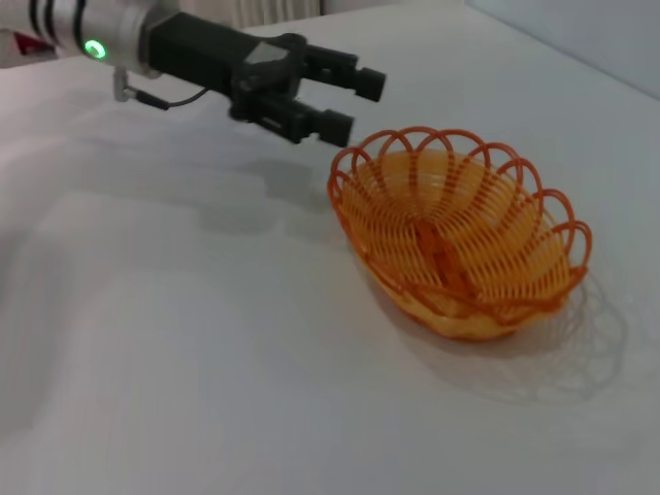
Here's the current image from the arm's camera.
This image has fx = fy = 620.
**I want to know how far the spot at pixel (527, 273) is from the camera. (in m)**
0.34

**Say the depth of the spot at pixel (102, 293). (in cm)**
36

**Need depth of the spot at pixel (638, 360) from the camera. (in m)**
0.30

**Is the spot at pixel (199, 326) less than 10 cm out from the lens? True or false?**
False.

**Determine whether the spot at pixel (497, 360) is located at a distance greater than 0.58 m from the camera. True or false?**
False.

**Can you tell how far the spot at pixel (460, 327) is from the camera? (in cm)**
30

